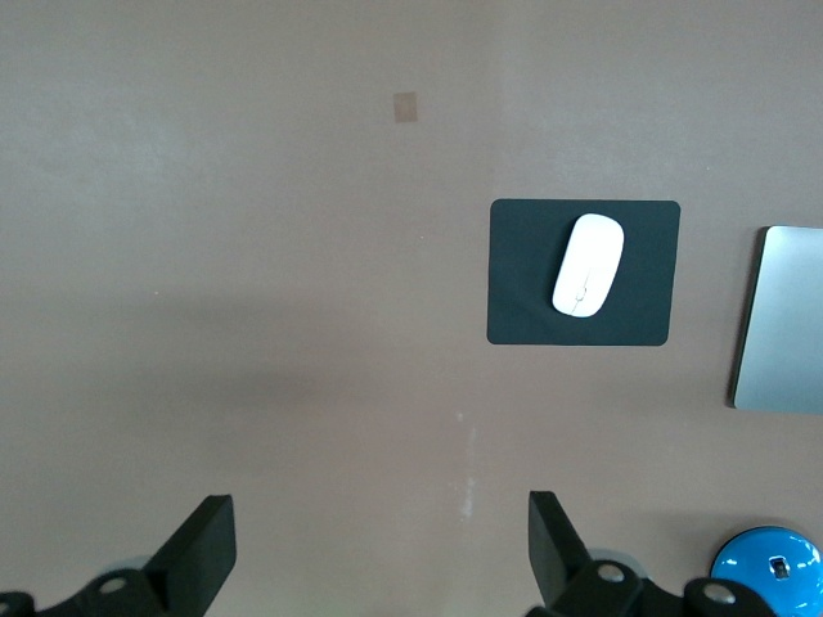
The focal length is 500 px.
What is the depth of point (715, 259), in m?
0.551
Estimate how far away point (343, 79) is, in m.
0.521
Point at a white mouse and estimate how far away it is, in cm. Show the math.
Location: (596, 243)
Edge pixels: (573, 315), (605, 216)
Apparent size = √((605 − 573)² + (315 − 216)²) = 104 px
Real size ≈ 11.1 cm
Depth = focal length × real size / apparent size = 500 × 11.1 / 104 = 53.4 cm
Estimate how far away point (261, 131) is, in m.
0.532
